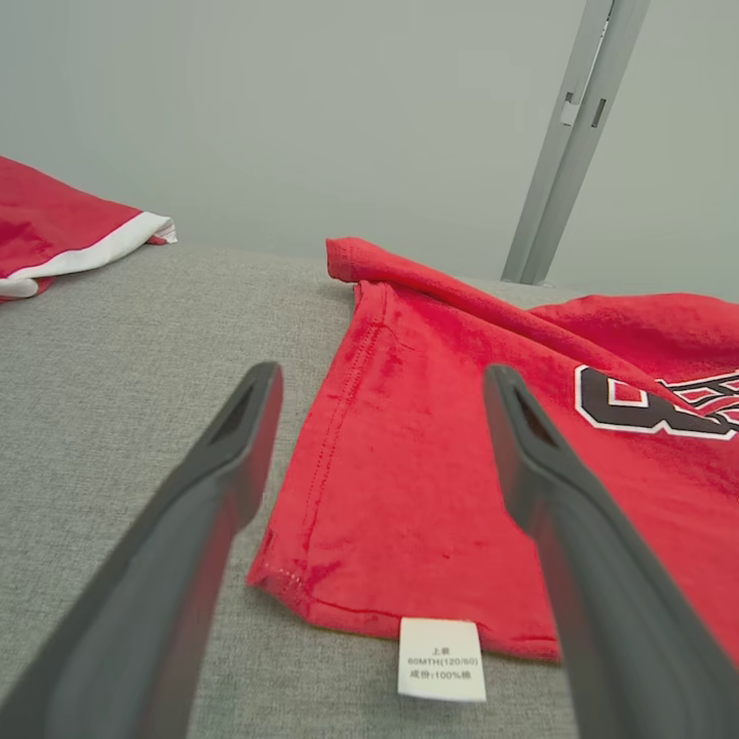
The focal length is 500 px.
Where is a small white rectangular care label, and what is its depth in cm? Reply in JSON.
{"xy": [440, 665], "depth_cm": 15.5}
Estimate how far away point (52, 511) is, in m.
0.197
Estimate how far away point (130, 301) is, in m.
0.329
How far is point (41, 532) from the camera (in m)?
0.189
